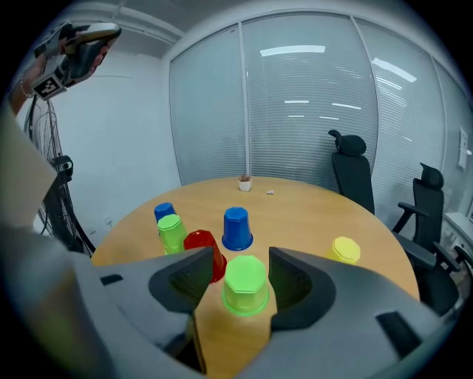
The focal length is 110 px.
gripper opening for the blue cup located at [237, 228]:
0.053 m
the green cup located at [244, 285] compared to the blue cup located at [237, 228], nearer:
the green cup
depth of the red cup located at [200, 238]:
0.156 m
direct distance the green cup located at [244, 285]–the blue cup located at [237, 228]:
0.120 m
